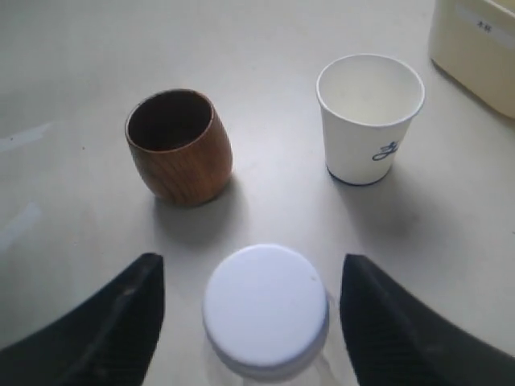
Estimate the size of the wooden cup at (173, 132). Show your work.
Real size ≈ 9.2 cm
Edges: (158, 93), (202, 203)
Size in pixels = √((202 - 158)² + (203 - 93)²) = 118 px
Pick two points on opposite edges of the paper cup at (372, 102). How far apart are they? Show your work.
Real size ≈ 9.5 cm
Edges: (366, 55), (382, 177)
Size in pixels = √((382 - 366)² + (177 - 55)²) = 123 px
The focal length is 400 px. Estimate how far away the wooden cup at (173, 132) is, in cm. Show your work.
Distance from the camera = focal length × real size / size in pixels = 400 × 9.2 / 118 = 31.2 cm
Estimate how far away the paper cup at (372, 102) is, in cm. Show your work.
Distance from the camera = focal length × real size / size in pixels = 400 × 9.5 / 123 = 30.9 cm
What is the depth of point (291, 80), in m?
0.421
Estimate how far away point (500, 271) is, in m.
0.271
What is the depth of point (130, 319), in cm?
9.1
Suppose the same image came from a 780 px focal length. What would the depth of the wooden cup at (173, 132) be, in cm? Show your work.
Distance from the camera = focal length × real size / size in pixels = 780 × 9.2 / 118 = 60.8 cm
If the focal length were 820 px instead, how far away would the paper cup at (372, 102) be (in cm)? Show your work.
Distance from the camera = focal length × real size / size in pixels = 820 × 9.5 / 123 = 63.3 cm
